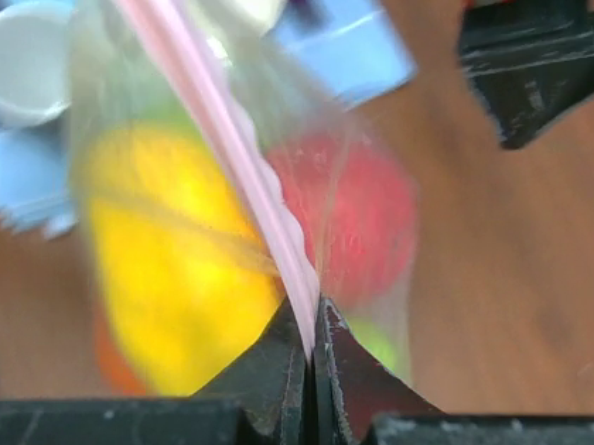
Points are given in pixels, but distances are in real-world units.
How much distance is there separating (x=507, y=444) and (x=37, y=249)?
37.8 centimetres

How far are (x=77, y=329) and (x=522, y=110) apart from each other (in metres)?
0.288

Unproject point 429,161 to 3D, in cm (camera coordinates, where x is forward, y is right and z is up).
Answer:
(42.2, 10.1, 4.6)

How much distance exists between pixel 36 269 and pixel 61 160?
2.89 inches

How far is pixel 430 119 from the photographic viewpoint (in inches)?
17.01

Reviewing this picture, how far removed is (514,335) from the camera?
0.396 meters

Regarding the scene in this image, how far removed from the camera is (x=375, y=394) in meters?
0.080

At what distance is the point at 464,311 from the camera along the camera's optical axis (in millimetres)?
395

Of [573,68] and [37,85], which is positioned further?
[37,85]

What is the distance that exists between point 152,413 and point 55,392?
0.351 metres

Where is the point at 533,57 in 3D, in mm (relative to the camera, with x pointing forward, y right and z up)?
(222, 95, 67)

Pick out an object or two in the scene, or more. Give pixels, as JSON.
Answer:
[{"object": "red apple", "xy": [358, 205]}]

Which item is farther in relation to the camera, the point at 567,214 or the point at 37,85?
the point at 567,214

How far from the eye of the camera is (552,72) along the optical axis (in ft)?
0.749

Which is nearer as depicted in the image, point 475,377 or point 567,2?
point 567,2

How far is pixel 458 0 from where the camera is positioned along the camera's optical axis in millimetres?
467

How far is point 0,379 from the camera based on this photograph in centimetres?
34.0

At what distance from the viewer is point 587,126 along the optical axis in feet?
1.485
